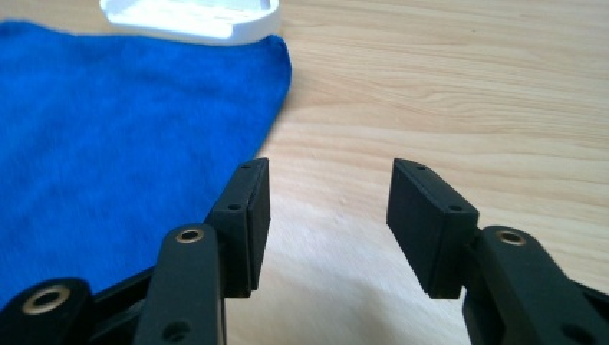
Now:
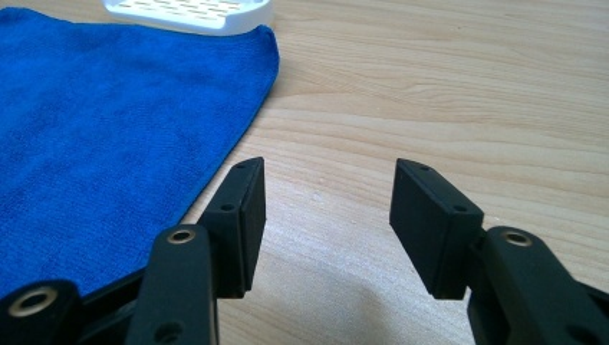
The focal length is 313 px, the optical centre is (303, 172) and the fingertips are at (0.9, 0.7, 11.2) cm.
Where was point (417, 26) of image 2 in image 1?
[430, 30]
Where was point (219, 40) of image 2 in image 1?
[226, 50]
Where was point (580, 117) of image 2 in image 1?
out of view
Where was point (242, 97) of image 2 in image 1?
[253, 109]
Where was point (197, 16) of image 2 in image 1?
[202, 25]
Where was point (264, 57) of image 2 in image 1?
[276, 68]
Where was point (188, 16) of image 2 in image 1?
[193, 25]
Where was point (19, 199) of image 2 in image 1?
[28, 218]
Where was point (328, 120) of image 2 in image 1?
[345, 133]
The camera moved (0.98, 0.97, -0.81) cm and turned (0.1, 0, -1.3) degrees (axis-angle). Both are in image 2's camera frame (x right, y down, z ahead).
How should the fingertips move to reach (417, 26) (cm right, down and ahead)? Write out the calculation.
Match in image 1: (430, 30)
Lens distortion: small
Corrected for the turn = (430, 30) rotated by (-0.1, 0, 1.3) degrees = (433, 34)
Shift in x = 433 - 417 = 16 px
Pixels from centre = 433 - 303 = 130 px
Depth = (focal length * move right - pixels from centre * move ahead) / shift = (313 * 0.98 - 130 * (-0.81)) / 16 = (306.74 - (-105.3)) / 16 = 412.04 / 16 = 25.8 cm
Right of the camera = (x - centre x) * depth / focal length = (417 - 303) * 25.8 / 313 = 9.4 cm
Down from the camera = (y - centre y) * depth / focal length = (26 - 172) * 25.8 / 313 = -12.0 cm
Offset = (right, down, depth) - fingertips = (9.4, -12.0, 25.8) - (0.9, 0.7, 11.2) = (8.5, -12.7, 14.6) cm
Between the fingers? no
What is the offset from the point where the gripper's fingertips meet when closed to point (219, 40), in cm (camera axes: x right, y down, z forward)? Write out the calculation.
Match in image 1: (226, 50)
Lens distortion: small
Corrected for the turn = (226, 50) rotated by (-0.1, 0, 1.3) degrees = (229, 49)
Shift in x = 229 - 219 = 10 px
Pixels from centre = 229 - 303 = -74 px
Depth = (focal length * move right - pixels from centre * move ahead) / shift = (313 * 0.98 - (-74) * (-0.81)) / 10 = (306.74 - 59.94) / 10 = 246.8 / 10 = 24.7 cm
Right of the camera = (x - centre x) * depth / focal length = (219 - 303) * 24.7 / 313 = -6.6 cm
Down from the camera = (y - centre y) * depth / focal length = (40 - 172) * 24.7 / 313 = -10.4 cm
Offset = (right, down, depth) - fingertips = (-6.6, -10.4, 24.7) - (0.9, 0.7, 11.2) = (-7.5, -11.1, 13.5) cm
Between the fingers? no
